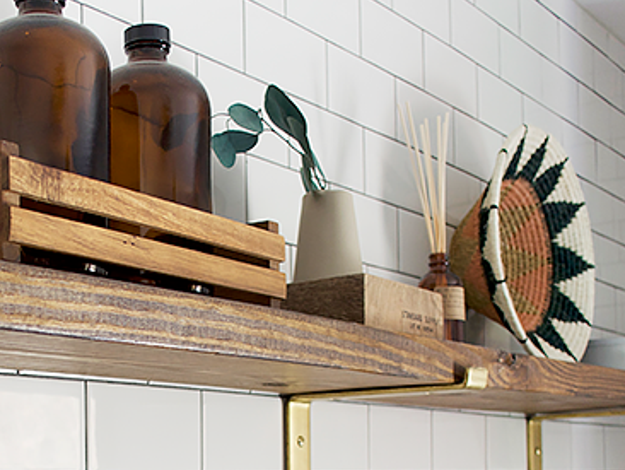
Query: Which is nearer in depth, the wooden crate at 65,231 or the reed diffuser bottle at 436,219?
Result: the wooden crate
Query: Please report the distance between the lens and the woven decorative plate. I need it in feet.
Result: 5.8 ft
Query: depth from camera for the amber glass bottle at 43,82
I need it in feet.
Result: 3.3 ft
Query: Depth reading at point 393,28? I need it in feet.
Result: 5.4 ft
